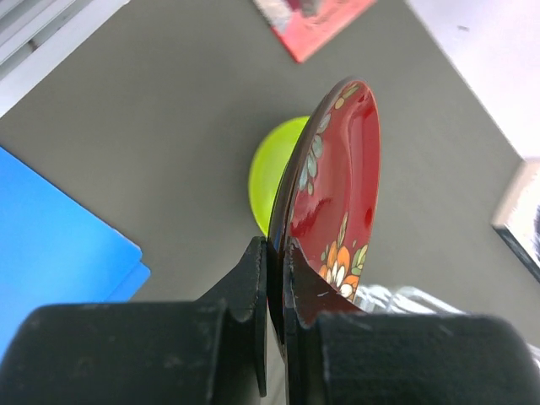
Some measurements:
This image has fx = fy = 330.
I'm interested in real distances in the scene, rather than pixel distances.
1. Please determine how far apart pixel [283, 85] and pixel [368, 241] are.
19.6 cm.
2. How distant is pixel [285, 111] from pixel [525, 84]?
32.1 cm.
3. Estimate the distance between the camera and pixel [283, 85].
35.1 cm.
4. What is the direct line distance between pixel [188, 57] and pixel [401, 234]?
31.6 cm.
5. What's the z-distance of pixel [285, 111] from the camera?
35.2 cm.
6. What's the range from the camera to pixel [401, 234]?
41.2 cm.
